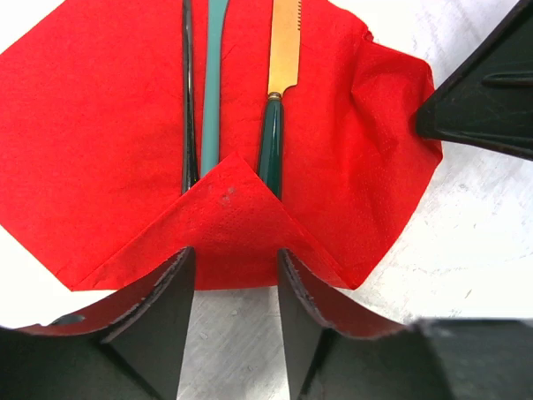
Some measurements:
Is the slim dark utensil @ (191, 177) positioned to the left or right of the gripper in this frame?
Left.
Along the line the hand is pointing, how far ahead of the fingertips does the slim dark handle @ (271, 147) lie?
5.3 centimeters.
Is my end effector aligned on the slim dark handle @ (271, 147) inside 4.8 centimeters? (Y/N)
Y.
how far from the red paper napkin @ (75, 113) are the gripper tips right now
10.4 centimeters.
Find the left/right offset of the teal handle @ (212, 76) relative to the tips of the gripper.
Left: 1.5 centimeters.
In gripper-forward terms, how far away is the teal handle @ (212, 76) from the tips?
8.3 centimeters.
